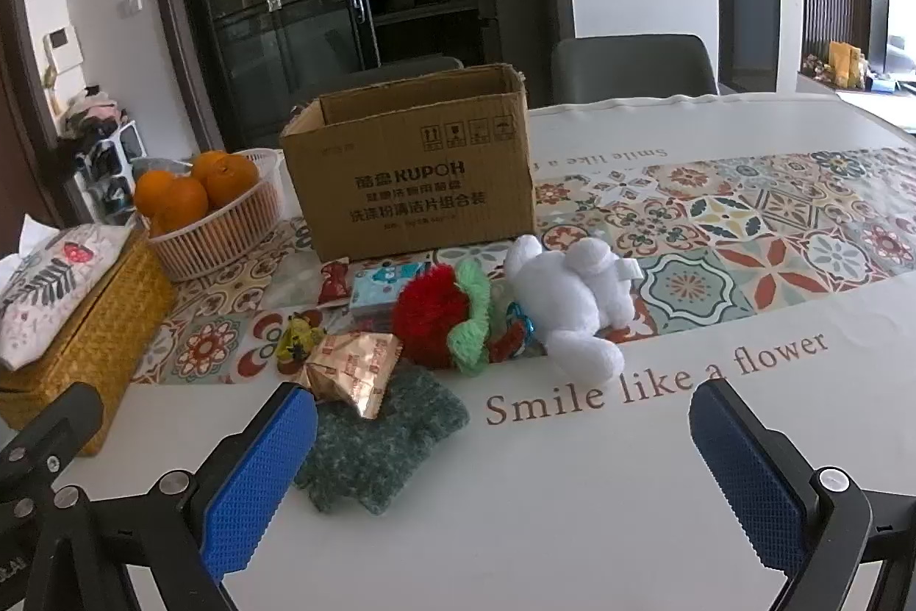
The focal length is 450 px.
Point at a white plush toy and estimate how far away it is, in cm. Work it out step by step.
Pixel: (574, 293)
Edges: (515, 296), (631, 320)
Apparent size = √((631 - 515)² + (320 - 296)²) = 118 px
Real size ≈ 8.9 cm
Distance = focal length × real size / apparent size = 450 × 8.9 / 118 = 33.9 cm
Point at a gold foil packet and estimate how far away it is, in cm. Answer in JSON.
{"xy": [349, 369], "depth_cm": 27.7}
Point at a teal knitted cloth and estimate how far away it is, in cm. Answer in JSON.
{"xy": [357, 459], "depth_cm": 23.6}
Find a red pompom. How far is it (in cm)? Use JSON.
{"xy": [431, 303], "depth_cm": 31.0}
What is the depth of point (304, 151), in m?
0.381
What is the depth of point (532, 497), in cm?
24.0
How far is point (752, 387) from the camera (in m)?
0.275
